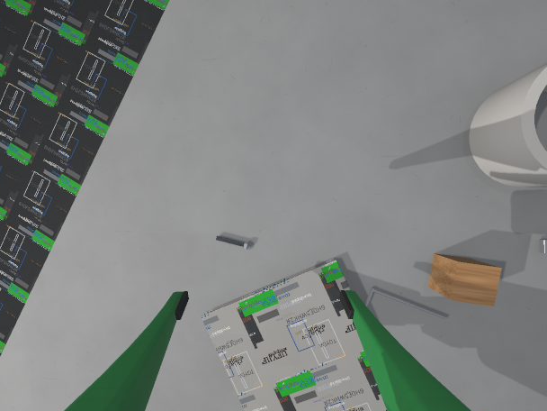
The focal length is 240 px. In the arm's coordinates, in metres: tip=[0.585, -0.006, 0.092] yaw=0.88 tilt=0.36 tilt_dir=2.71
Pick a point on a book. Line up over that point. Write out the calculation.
Book: at (299, 357)
Going straight down, the gripper lands at: (273, 254)
Gap right in the image ≈ 0.025 m
Gap up in the image ≈ -0.099 m
Image right, in the arm's axes = (cos(yaw), sin(yaw)) = (cos(0.88), sin(0.88)) = (0.637, 0.771)
Image up, in the arm's axes = (-sin(yaw), cos(yaw)) = (-0.771, 0.637)
Move = gap right × image right + gap up × image up = 0.025 × (0.637, 0.771) + (-0.099) × (-0.771, 0.637) = (0.092, -0.044) m
New position = tip + move = (0.585, -0.006) + (0.092, -0.044) = (0.677, -0.050) m
Distance to move = √(0.092² + (-0.044)²) = 0.102 m
Already lined up (within 0.02 m)? 0.102 ≥ 0.02, so no
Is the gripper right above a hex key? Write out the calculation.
Hex key: at (402, 301)
Going straight down, the gripper lands at: (273, 254)
Gap right in the image ≈ 0.122 m
Gap up in the image ≈ -0.043 m
Image right, in the arm's axes = (cos(yaw), sin(yaw)) = (cos(0.88), sin(0.88)) = (0.637, 0.771)
Image up, in the arm's axes = (-sin(yaw), cos(yaw)) = (-0.771, 0.637)
Move = gap right × image right + gap up × image up = 0.122 × (0.637, 0.771) + (-0.043) × (-0.771, 0.637) = (0.111, 0.067) m
New position = tip + move = (0.585, -0.006) + (0.111, 0.067) = (0.696, 0.061) m
Distance to move = √(0.111² + 0.067²) = 0.130 m
Lined up (within 0.02 m)? 0.130 ≥ 0.02, so no
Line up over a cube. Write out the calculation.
Cube: at (464, 279)
Going straight down, the gripper lands at: (273, 254)
Gap right in the image ≈ 0.155 m
Gap up in the image ≈ -0.012 m
Image right, in the arm's axes = (cos(yaw), sin(yaw)) = (cos(0.88), sin(0.88)) = (0.637, 0.771)
Image up, in the arm's axes = (-sin(yaw), cos(yaw)) = (-0.771, 0.637)
Move = gap right × image right + gap up × image up = 0.155 × (0.637, 0.771) + (-0.012) × (-0.771, 0.637) = (0.108, 0.112) m
New position = tip + move = (0.585, -0.006) + (0.108, 0.112) = (0.693, 0.106) m
Distance to move = √(0.108² + 0.112²) = 0.156 m
Already lined up (within 0.02 m)? 0.156 ≥ 0.02, so no
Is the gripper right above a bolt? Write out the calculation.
Bolt: at (233, 242)
Going straight down, the gripper lands at: (273, 254)
Gap right in the image ≈ -0.039 m
Gap up in the image ≈ 0.013 m
Image right, in the arm's axes = (cos(yaw), sin(yaw)) = (cos(0.88), sin(0.88)) = (0.637, 0.771)
Image up, in the arm's axes = (-sin(yaw), cos(yaw)) = (-0.771, 0.637)
Move = gap right × image right + gap up × image up = -0.039 × (0.637, 0.771) + 0.013 × (-0.771, 0.637) = (-0.035, -0.022) m
New position = tip + move = (0.585, -0.006) + (-0.035, -0.022) = (0.550, -0.028) m
Distance to move = √((-0.035)² + (-0.022)²) = 0.041 m
Lined up (within 0.02 m)? 0.041 ≥ 0.02, so no
